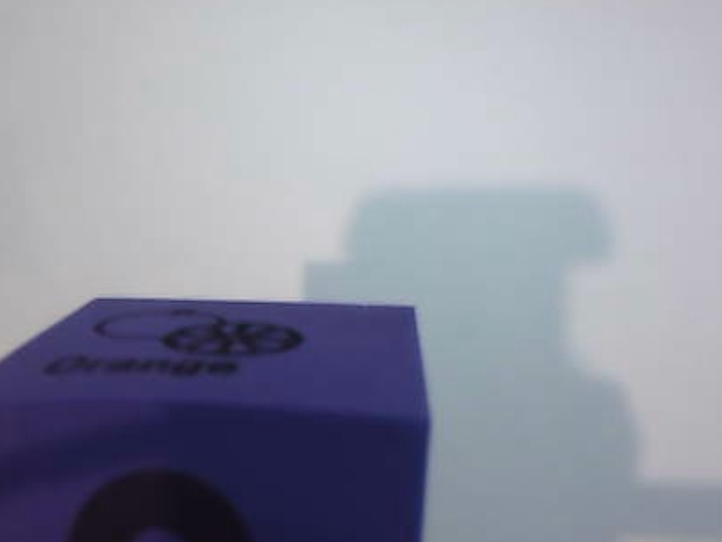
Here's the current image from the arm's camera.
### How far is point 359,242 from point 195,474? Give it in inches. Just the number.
8.7

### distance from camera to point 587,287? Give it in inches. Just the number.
11.0

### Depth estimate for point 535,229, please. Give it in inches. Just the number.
11.2

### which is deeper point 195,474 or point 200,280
point 200,280

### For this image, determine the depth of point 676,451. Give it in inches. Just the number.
10.7

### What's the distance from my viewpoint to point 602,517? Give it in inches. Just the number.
10.6

